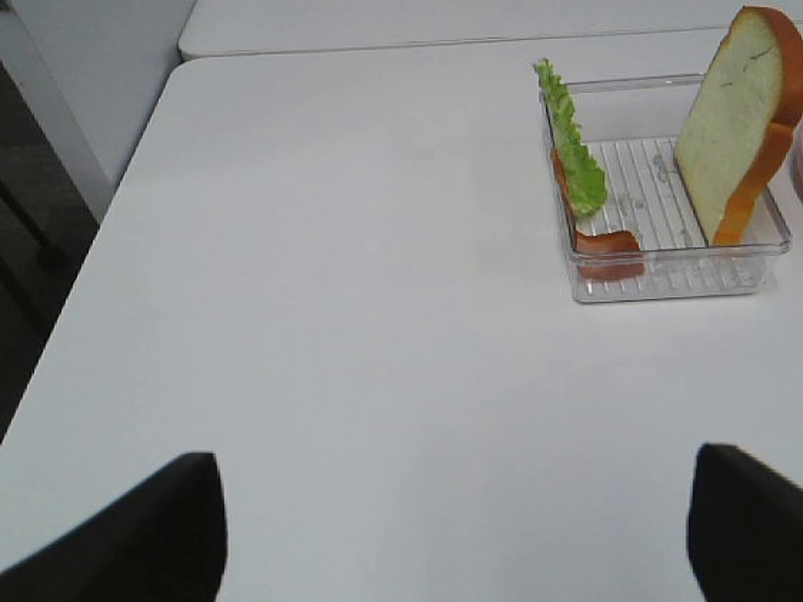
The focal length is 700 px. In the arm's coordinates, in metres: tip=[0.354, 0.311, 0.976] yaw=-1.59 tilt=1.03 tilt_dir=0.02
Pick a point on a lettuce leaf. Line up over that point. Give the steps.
Lettuce leaf: at (572, 149)
Spot straight below the gripper: below the picture
Error right in the picture ≈ 0.074 m
Error up in the picture ≈ 0.337 m
Picture right, in the arm's axes = (cos(yaw), sin(yaw)) = (cos(-1.59), sin(-1.59)) = (-0.019, -1.000)
Picture up, in the arm's axes = (-sin(yaw), cos(yaw)) = (1.000, -0.019)
Move = error right × picture right + error up × picture up = 0.074 × (-0.019, -1.000) + 0.337 × (1.000, -0.019) = (0.336, -0.080) m
New position = tip + move = (0.354, 0.311) + (0.336, -0.080) = (0.690, 0.231) m
Length of the move = √(0.336² + (-0.080)²) = 0.345 m
Lined up already (within 0.02 m)? 0.345 ≥ 0.02, so no
